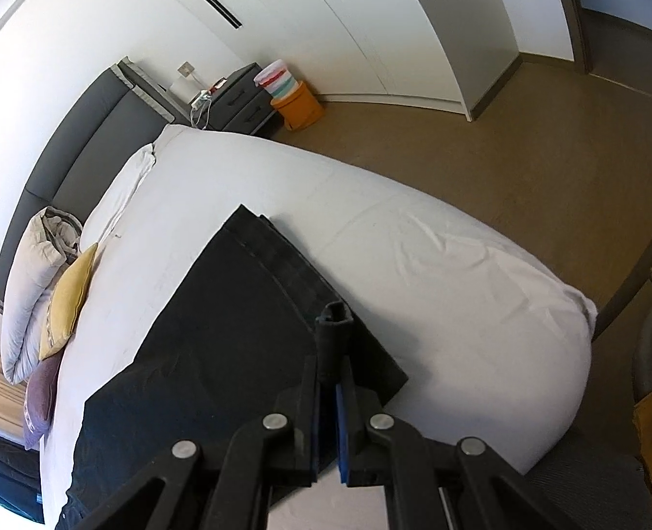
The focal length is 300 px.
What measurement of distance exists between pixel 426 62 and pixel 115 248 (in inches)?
53.47

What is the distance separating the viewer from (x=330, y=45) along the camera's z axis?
47.59 inches

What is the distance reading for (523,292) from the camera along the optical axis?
0.126 metres

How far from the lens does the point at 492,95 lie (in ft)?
3.417

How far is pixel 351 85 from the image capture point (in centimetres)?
143.8

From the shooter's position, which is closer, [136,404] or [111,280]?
[136,404]

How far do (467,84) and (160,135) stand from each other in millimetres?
1721

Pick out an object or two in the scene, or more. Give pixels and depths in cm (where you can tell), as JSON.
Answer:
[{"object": "grey headboard", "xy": [66, 143]}, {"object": "jeans", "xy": [228, 336], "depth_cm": 19.2}, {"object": "tub", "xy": [295, 103], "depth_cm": 160.9}, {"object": "nightstand", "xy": [237, 103], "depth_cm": 162.9}]

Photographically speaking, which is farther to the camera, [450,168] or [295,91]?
[295,91]

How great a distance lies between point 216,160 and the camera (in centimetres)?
53.5

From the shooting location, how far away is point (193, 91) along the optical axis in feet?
5.601

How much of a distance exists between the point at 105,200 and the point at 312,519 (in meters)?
1.903

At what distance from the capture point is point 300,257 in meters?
0.192

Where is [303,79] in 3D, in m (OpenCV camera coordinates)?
(-0.138, -1.184, 1.637)

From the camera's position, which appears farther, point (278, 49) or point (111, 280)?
point (278, 49)

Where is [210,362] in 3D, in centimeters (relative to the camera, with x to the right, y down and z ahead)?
(-8.2, 6.8, 19.2)

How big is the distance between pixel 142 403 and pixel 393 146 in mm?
1297

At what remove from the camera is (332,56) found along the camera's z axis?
1.289 metres
